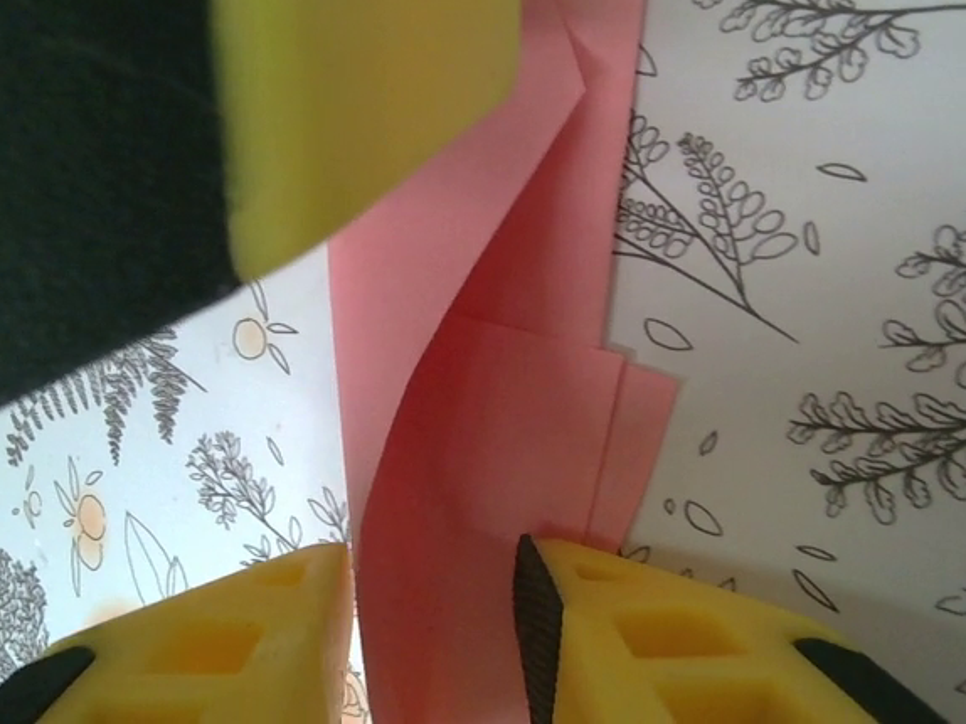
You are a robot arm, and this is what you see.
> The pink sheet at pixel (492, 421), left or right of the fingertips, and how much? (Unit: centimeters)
right 0.8 centimetres
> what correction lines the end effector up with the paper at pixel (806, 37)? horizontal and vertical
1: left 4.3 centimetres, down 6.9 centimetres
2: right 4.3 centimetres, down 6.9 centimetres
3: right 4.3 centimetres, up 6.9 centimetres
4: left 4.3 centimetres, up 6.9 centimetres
3
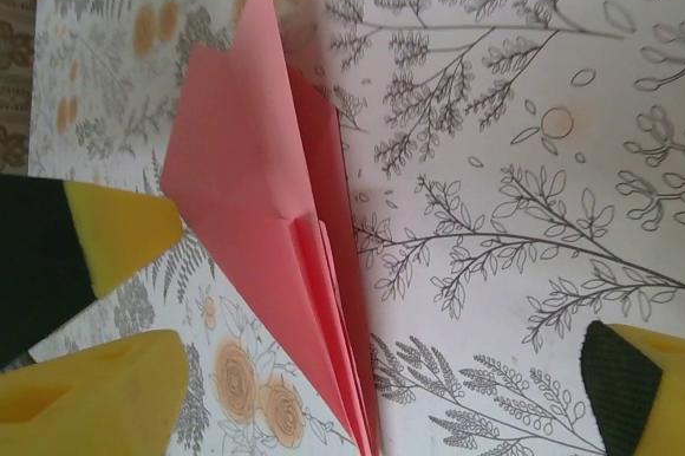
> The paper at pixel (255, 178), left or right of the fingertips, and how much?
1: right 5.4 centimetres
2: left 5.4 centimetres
2
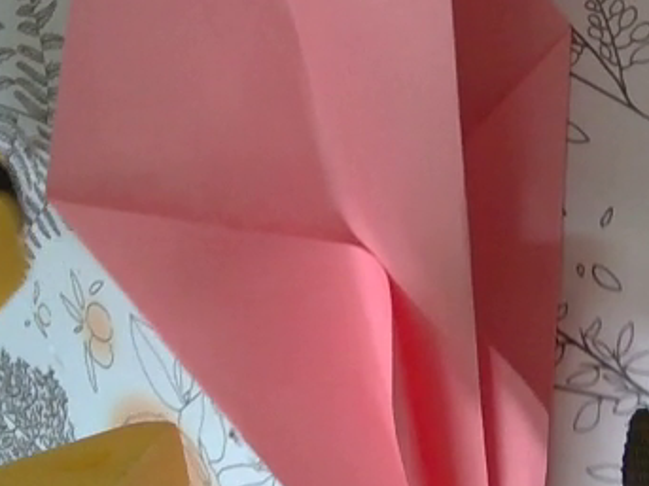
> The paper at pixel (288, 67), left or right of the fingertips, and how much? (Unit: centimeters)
left 1.9 centimetres
